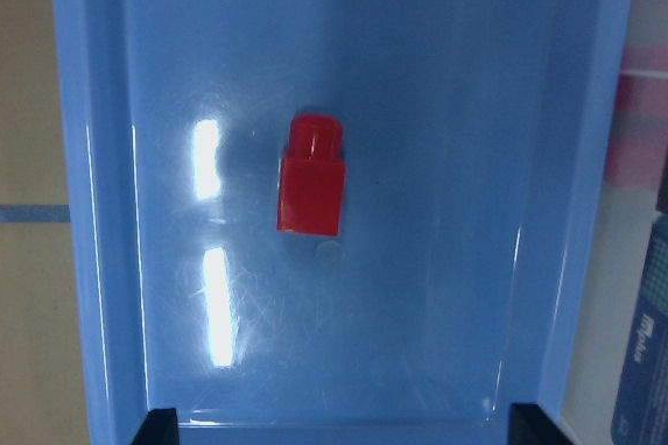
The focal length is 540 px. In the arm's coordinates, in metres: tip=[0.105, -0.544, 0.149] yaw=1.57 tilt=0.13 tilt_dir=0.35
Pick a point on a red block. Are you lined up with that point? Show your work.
Red block: at (311, 175)
Going straight down, the gripper lands at: (309, 262)
Error right in the picture ≈ 0.001 m
Error up in the picture ≈ 0.055 m
Picture right, in the arm's axes = (cos(yaw), sin(yaw)) = (cos(1.57), sin(1.57)) = (0.001, 1.000)
Picture up, in the arm's axes = (-sin(yaw), cos(yaw)) = (-1.000, 0.001)
Move = error right * picture right + error up * picture up = 0.001 * (0.001, 1.000) + 0.055 * (-1.000, 0.001) = (-0.055, 0.001) m
New position = tip + move = (0.105, -0.544) + (-0.055, 0.001) = (0.050, -0.543) m
Length of the move = sqrt((-0.055)^2 + 0.001^2) = 0.055 m
Lined up (within 0.02 m)? 0.055 >= 0.02, so no
